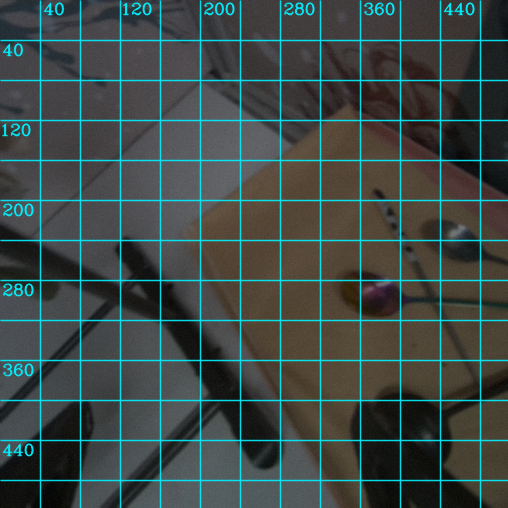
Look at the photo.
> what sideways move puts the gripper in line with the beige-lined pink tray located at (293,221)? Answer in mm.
85 mm right, more or less.
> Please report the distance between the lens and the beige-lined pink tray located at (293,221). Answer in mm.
Its depth is about 334 mm.
